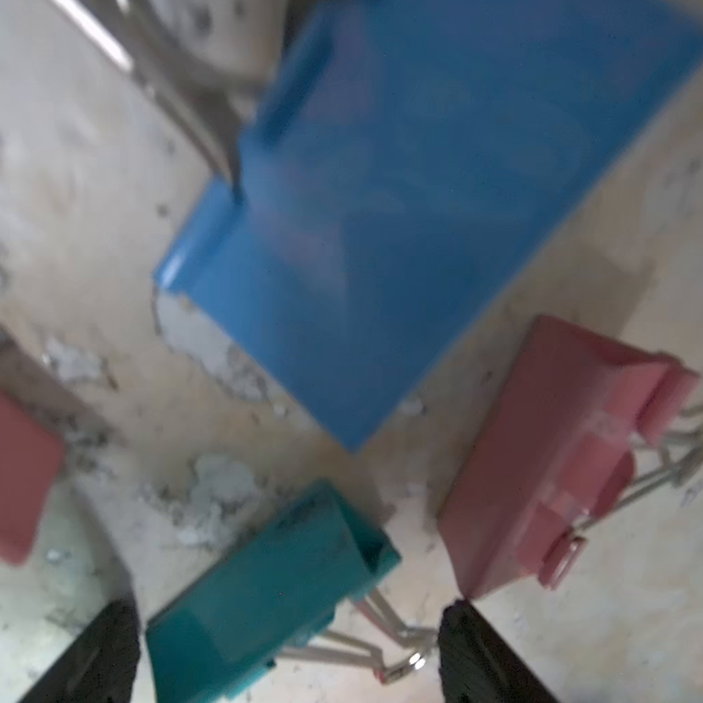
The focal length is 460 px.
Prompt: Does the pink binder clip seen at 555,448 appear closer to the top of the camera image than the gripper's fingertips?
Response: Yes

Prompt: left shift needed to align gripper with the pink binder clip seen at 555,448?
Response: No

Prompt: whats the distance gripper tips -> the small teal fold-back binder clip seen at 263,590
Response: 16 mm

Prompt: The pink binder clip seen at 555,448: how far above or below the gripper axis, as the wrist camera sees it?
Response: Up by 40 mm

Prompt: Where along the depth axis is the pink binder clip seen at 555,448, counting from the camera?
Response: 79 mm

